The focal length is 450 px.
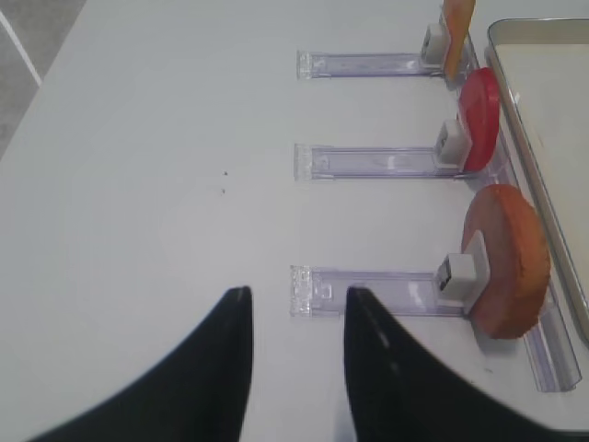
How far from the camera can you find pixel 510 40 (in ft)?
1.621

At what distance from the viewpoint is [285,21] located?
54.0 centimetres

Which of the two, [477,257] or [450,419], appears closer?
[450,419]

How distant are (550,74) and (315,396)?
39.7cm

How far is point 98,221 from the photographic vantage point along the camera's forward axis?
385 mm

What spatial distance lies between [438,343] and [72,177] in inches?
13.42

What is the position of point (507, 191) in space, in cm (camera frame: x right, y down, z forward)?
(12.9, -0.5, 27.5)

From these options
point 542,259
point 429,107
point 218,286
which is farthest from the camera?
point 429,107

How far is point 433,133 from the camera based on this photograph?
16.73 inches

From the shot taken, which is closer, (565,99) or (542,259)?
(542,259)

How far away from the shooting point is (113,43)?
1.740ft

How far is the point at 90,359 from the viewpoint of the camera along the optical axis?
1.045 ft

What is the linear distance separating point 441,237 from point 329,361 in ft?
0.438

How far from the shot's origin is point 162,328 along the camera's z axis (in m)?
0.329

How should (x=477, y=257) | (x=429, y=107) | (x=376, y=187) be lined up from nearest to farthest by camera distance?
(x=477, y=257)
(x=376, y=187)
(x=429, y=107)

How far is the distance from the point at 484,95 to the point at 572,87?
0.175 m

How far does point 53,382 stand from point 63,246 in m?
0.110

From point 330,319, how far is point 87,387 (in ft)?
0.564

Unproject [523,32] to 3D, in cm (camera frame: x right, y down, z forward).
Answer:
(24.4, -18.0, 48.9)

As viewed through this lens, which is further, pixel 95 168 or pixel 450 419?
pixel 95 168

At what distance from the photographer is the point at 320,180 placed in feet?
1.310

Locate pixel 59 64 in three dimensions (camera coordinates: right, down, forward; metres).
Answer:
(-0.266, -0.152, 0.512)

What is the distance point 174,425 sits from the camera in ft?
0.199
